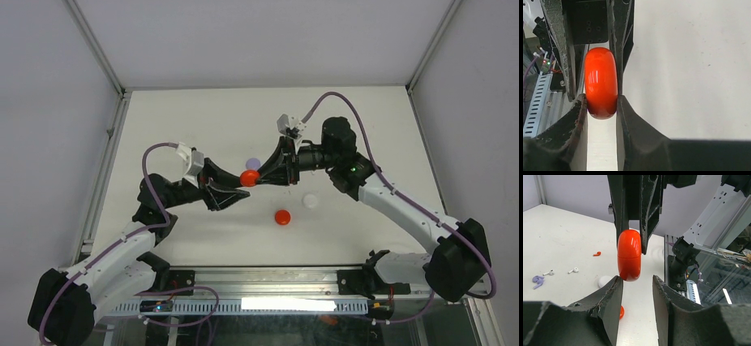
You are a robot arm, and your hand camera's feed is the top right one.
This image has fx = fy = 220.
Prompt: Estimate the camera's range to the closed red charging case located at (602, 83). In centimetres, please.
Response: 13.0 centimetres.

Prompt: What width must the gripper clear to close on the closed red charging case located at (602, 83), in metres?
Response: 0.020 metres.

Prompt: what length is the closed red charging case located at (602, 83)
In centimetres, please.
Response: 4.6 centimetres.

